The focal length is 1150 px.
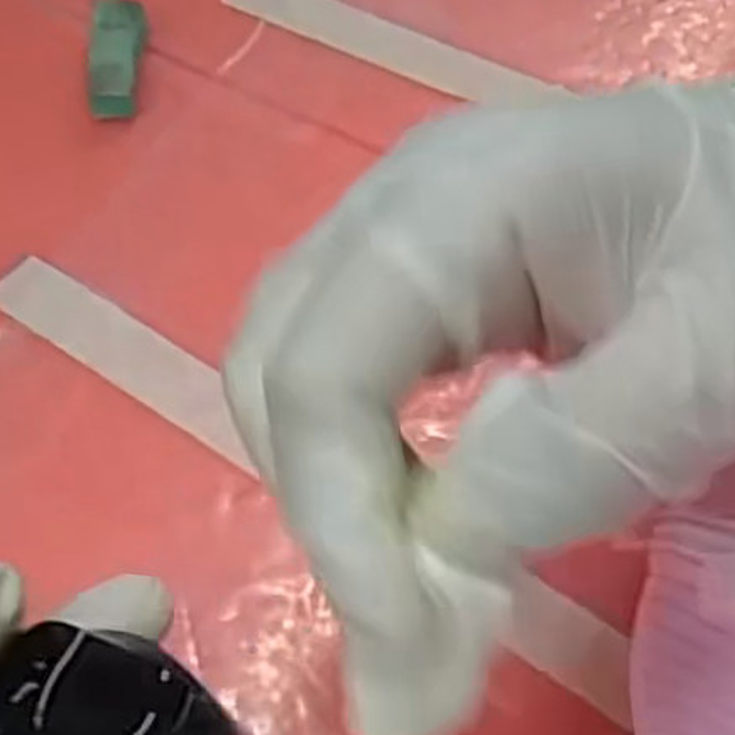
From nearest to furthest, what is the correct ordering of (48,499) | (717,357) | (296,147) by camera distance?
(717,357)
(48,499)
(296,147)

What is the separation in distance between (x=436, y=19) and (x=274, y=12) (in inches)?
2.17

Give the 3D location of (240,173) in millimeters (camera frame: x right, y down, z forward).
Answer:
(-39, -59, 352)

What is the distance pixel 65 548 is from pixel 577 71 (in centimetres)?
22.1

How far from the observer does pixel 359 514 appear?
15.4cm

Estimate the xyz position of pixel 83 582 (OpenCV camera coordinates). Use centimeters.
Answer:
(-7.1, 5.4, 29.0)

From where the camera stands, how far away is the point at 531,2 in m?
0.394

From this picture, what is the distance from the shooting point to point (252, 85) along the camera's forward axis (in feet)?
1.214

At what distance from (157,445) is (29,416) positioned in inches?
1.41

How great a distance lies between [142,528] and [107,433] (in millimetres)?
29

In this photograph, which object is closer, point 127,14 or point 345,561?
point 345,561

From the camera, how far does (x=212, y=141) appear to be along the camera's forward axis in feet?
1.177

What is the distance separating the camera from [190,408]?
12.30 inches

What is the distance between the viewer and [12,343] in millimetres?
322

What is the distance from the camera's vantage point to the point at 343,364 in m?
0.157

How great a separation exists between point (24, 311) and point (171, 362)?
4.6cm

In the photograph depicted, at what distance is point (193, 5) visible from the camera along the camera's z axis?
0.389 meters

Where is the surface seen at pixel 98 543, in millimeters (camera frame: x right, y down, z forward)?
(-68, 45, 293)

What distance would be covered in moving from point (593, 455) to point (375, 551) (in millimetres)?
32

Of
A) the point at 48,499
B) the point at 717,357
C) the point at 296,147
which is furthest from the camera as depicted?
the point at 296,147

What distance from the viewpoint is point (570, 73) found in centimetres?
37.7

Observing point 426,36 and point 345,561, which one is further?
point 426,36

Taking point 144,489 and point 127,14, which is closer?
point 144,489
